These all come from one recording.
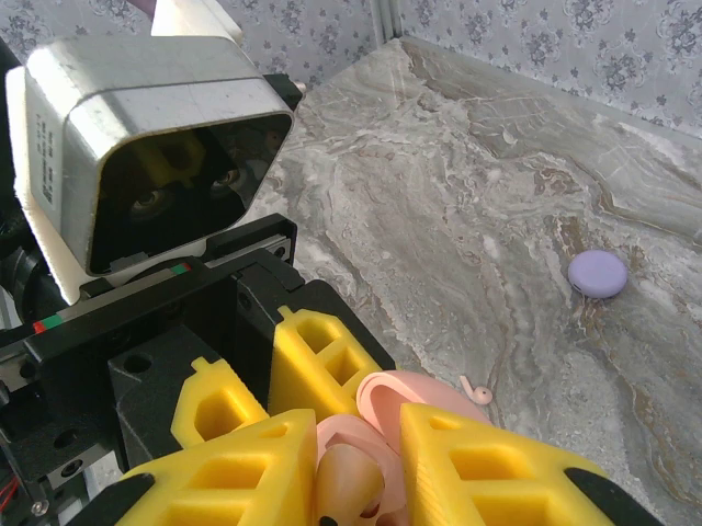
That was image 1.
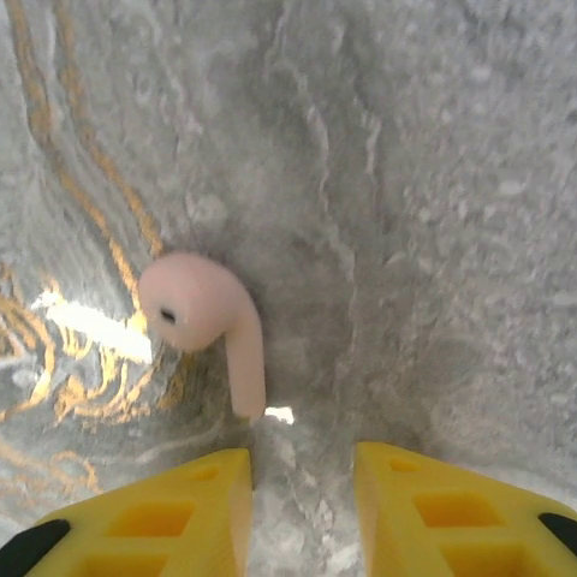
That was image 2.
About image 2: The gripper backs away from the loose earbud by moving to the right.
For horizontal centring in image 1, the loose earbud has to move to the left.
